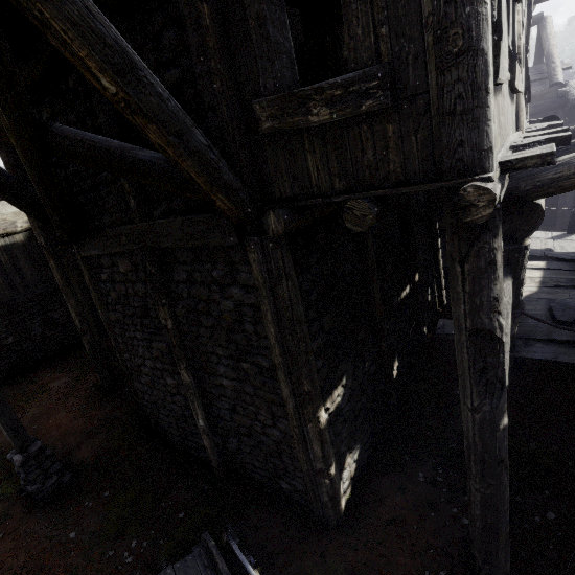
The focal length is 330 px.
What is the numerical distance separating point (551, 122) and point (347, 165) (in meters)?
5.92

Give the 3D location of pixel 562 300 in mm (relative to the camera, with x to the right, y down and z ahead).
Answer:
(4978, 257, 6248)

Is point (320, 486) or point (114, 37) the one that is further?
point (320, 486)

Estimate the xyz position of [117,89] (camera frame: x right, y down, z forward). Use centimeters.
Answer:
(-141, -163, 278)

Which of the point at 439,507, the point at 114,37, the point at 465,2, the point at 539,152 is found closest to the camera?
the point at 465,2

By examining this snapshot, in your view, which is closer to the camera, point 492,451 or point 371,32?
point 371,32

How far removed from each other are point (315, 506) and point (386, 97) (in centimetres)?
581

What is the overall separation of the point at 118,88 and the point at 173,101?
1.54 feet

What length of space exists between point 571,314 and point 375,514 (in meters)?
4.68

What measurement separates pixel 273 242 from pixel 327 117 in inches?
56.3

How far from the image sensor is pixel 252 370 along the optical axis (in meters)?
5.02

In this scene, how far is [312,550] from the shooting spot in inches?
207

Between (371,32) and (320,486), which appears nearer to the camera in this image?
(371,32)

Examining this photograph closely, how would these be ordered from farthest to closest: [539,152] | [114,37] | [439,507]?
[439,507] → [539,152] → [114,37]

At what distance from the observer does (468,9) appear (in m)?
2.50

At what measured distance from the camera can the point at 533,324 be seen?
5794mm

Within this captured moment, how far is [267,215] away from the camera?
387 centimetres

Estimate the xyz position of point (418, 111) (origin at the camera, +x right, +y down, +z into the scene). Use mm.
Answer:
(1091, -1467, 2913)

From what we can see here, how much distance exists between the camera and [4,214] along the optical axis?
39.1 ft

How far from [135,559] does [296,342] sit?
5.01 metres

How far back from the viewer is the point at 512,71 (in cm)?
476

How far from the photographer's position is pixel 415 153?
9.98ft

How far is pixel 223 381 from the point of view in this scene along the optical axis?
18.4 feet
